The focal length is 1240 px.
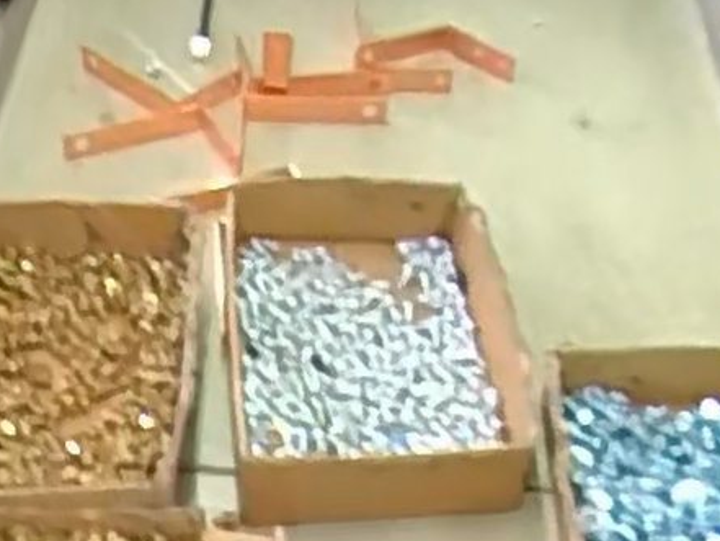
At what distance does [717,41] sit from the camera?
94.1cm

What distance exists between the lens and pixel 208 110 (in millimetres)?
850

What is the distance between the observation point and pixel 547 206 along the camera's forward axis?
0.805 meters

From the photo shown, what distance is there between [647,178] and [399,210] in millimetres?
176

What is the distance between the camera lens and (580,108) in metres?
0.874

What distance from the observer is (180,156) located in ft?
2.737

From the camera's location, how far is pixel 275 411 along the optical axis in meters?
0.644

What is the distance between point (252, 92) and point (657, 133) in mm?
273

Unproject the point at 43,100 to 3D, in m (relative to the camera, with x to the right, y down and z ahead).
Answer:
(-0.219, -0.118, 0.852)

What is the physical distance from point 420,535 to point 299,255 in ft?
0.655

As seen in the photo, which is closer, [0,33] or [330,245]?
[330,245]

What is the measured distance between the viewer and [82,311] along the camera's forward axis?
0.689 metres

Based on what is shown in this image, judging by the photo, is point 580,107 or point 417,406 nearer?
point 417,406

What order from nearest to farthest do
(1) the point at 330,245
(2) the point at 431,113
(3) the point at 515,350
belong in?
(3) the point at 515,350
(1) the point at 330,245
(2) the point at 431,113

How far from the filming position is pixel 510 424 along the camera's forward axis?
63.9 centimetres

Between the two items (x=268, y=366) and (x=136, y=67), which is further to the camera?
(x=136, y=67)

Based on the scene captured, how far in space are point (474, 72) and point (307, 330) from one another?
0.306 meters

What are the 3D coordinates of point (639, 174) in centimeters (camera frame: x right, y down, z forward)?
(17.7, -6.0, 83.0)

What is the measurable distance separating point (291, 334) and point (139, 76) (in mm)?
286

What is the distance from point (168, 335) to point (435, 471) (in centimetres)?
17.0

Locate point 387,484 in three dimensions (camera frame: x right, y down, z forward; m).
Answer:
(0.014, 0.104, 0.600)

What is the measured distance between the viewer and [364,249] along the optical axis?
0.760 metres

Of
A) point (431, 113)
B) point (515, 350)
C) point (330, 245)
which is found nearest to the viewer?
point (515, 350)
